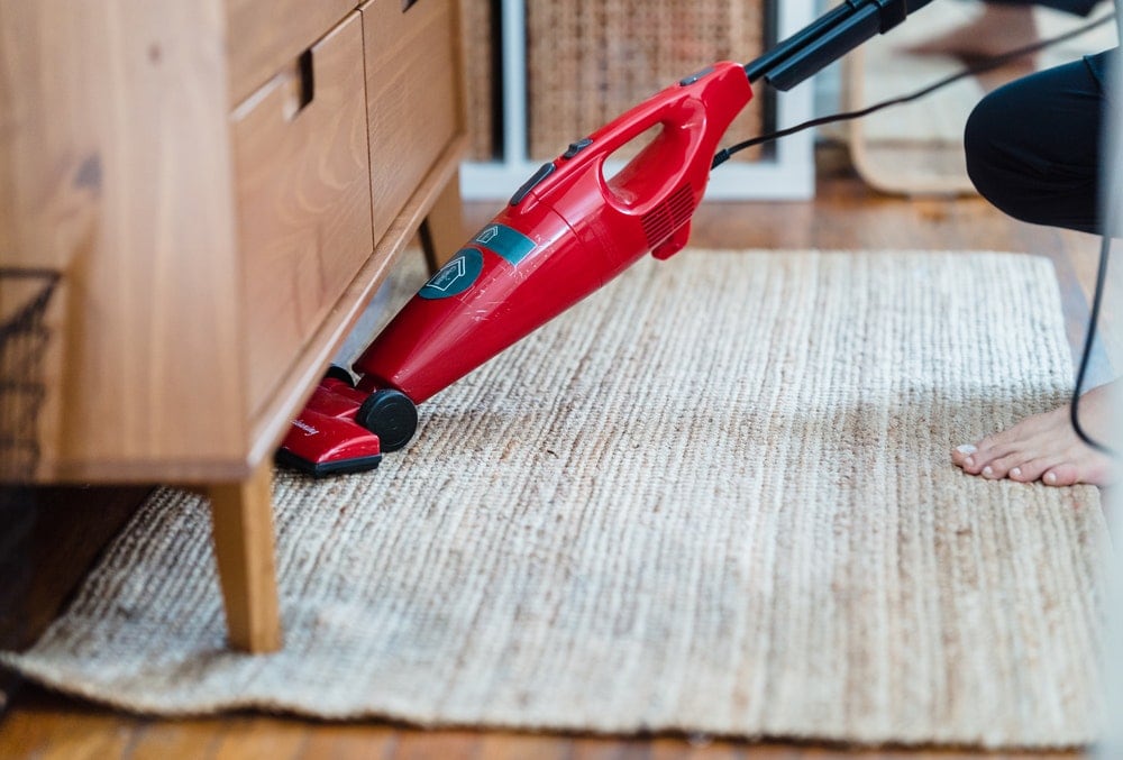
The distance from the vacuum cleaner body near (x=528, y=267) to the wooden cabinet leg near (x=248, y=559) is 1.6 feet.
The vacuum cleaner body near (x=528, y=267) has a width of 0.4 feet.
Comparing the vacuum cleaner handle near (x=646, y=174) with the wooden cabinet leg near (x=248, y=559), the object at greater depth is the vacuum cleaner handle.
